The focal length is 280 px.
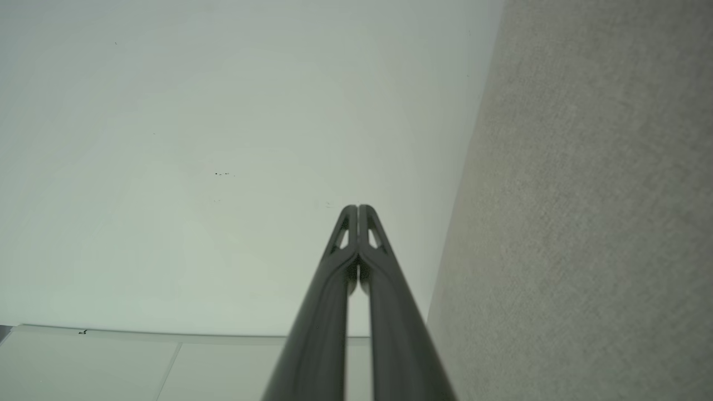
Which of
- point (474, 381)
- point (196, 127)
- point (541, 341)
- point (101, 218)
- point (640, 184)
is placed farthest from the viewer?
point (101, 218)

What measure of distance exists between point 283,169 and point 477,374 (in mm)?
429

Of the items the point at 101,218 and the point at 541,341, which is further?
the point at 101,218

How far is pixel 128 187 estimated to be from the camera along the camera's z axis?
530 mm

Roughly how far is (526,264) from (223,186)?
50.6 cm

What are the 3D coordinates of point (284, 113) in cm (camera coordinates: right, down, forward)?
(-12.2, -14.5, 46.8)

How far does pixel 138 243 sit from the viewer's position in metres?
0.588

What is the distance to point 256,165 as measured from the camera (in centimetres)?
50.6

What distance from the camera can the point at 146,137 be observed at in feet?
1.597

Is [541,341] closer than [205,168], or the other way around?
[541,341]

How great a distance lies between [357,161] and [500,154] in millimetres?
281

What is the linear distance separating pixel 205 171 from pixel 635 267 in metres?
0.579

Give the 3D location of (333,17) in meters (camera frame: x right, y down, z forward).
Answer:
(-0.033, -0.278, 0.413)

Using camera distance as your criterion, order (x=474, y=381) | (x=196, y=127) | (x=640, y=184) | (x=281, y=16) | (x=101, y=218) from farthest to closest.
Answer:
(x=101, y=218)
(x=196, y=127)
(x=281, y=16)
(x=474, y=381)
(x=640, y=184)

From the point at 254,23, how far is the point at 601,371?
549 millimetres

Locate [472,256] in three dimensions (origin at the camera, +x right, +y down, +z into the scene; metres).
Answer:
(0.143, 0.072, 0.330)

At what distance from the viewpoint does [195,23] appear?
41.7cm

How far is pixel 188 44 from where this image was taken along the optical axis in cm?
42.7

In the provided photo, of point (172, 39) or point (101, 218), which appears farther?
point (101, 218)

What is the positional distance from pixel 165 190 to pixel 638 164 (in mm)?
657

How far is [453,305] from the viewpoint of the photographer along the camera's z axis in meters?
0.397

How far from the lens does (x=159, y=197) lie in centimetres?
54.0

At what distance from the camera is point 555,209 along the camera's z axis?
0.189 meters
